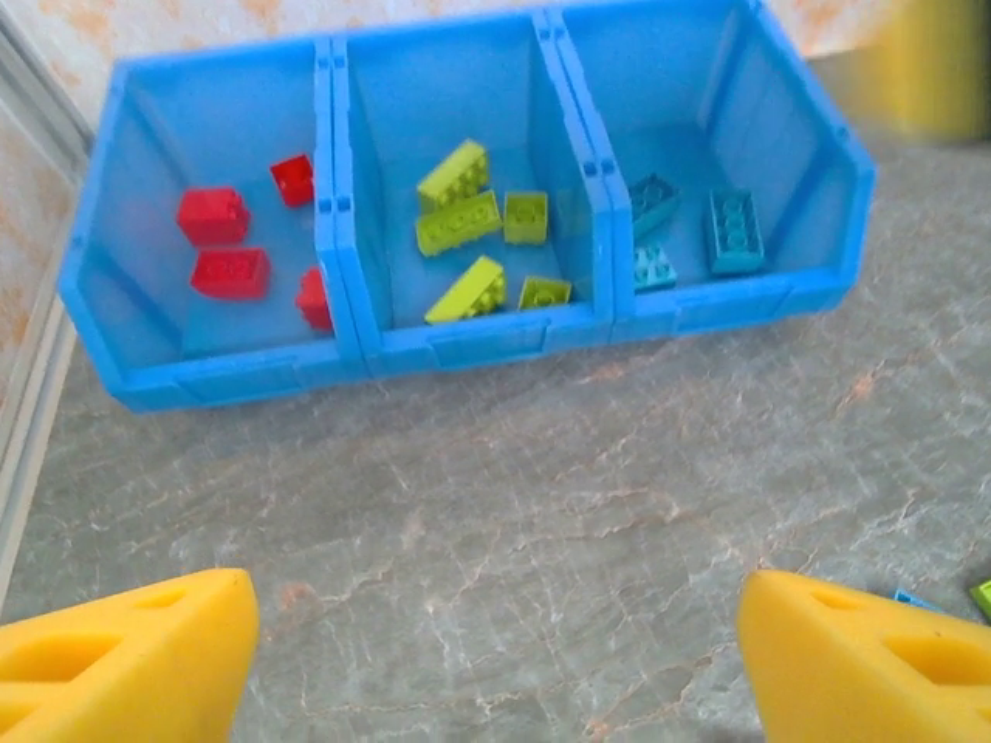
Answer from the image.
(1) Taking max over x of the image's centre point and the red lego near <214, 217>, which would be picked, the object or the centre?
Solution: the centre
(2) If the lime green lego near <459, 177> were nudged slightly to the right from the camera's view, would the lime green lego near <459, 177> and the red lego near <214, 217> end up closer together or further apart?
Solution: further apart
